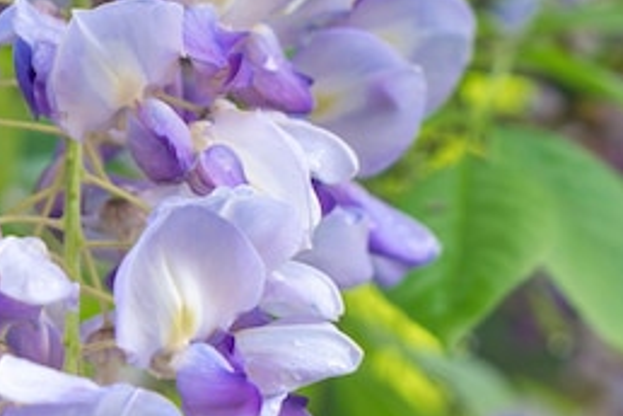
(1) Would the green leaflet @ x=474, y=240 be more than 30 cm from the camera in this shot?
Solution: Yes.
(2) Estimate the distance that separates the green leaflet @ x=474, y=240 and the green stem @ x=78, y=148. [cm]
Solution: I'd say 11.2 cm.
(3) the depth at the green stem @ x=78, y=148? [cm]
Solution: It's about 34.8 cm away.
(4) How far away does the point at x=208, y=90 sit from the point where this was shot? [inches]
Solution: 13.7 in or so.
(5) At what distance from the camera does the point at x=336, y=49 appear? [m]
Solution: The camera is 0.384 m from the point at x=336, y=49.
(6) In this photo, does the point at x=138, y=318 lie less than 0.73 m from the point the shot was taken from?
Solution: Yes.
